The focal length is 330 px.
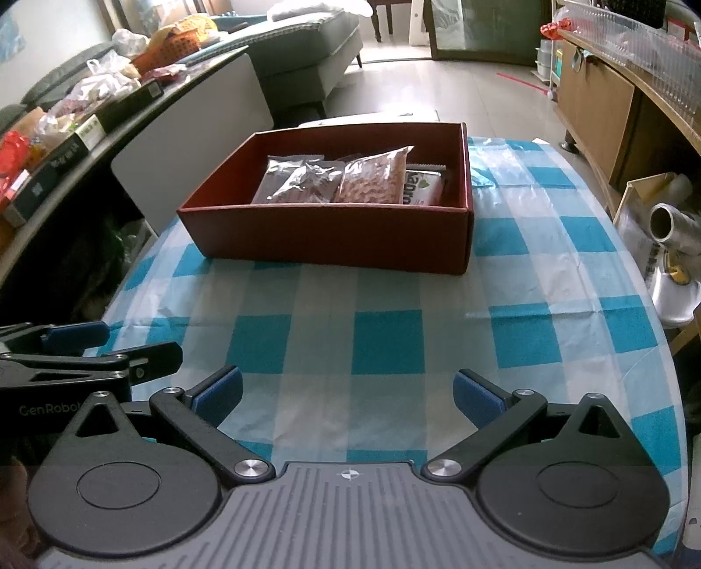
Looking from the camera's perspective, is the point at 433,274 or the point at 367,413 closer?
the point at 367,413

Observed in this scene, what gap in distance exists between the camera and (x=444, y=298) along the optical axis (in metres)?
0.262

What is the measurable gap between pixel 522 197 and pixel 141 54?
144.8 centimetres

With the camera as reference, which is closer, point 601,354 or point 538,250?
point 601,354

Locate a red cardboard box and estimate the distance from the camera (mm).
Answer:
(333,241), 277 mm

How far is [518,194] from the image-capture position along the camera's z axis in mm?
328

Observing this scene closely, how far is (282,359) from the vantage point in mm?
255

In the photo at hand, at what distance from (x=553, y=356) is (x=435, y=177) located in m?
0.190

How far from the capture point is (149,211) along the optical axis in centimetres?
51.3

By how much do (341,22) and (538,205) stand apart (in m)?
1.175

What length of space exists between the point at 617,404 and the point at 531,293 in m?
0.122

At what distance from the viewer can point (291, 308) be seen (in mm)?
283

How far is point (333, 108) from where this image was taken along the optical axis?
1.189 m

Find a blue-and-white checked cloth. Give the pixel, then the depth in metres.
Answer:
(394, 315), 0.261 metres

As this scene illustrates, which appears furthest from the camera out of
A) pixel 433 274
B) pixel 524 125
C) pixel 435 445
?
pixel 524 125

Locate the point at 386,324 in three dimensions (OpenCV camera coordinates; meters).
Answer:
(0.029, 0.022, 0.257)

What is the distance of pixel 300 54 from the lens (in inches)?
31.48

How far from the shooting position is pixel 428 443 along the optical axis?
0.199 meters

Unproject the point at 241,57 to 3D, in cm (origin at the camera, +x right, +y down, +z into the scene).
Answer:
(-29.8, -65.9, 68.4)
